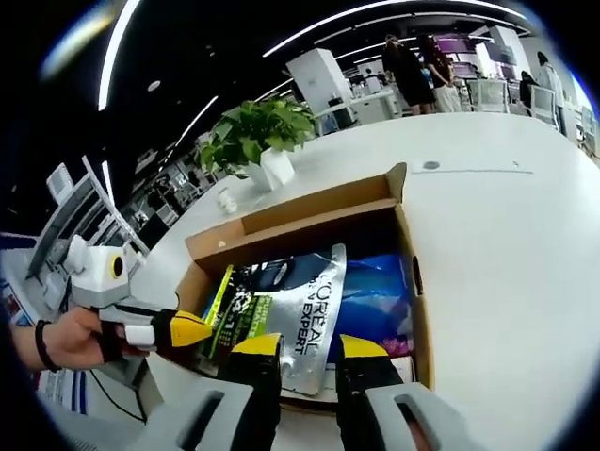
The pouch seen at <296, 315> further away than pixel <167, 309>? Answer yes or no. No.
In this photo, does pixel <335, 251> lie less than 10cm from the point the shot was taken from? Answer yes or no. No.
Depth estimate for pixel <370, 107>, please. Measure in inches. Estimated at 95.9in.
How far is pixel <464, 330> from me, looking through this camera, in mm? 113mm, roughly.
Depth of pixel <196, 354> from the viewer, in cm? Somewhere near 18.9cm.
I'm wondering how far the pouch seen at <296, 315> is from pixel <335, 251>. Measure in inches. About 2.6in.
